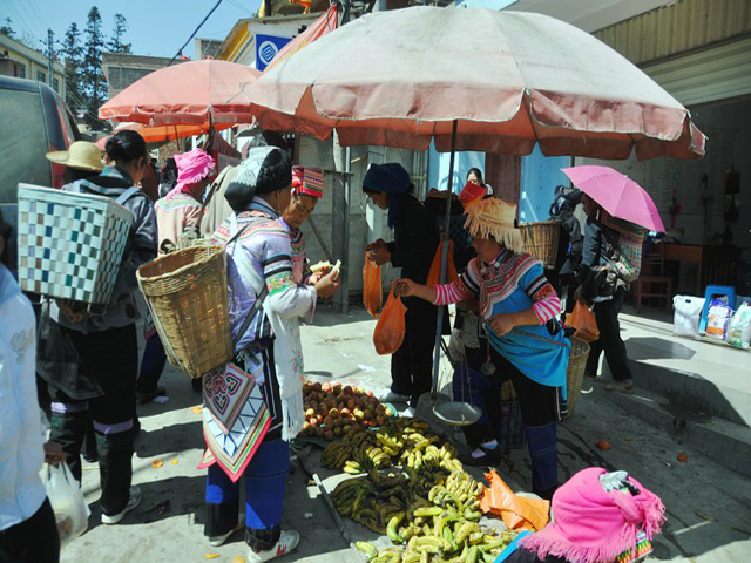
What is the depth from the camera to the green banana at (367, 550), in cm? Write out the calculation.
Edge pixels: (355, 548), (377, 548)
Physical span across the line of sight ≈ 12.2 cm
Apparent span = 377 - 355 = 22 px
Focal length ≈ 540 px
Distance = focal length * physical span / apparent span = 540 * 12.2 / 22 = 299.5 cm
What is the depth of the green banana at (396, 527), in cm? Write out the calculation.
Edge pixels: (400, 511), (396, 542)
Physical span across the line of sight ≈ 17.6 cm
Apparent span = sqrt((400 - 396)^2 + (542 - 511)^2) = 31 px
Distance = focal length * physical span / apparent span = 540 * 17.6 / 31 = 306.6 cm
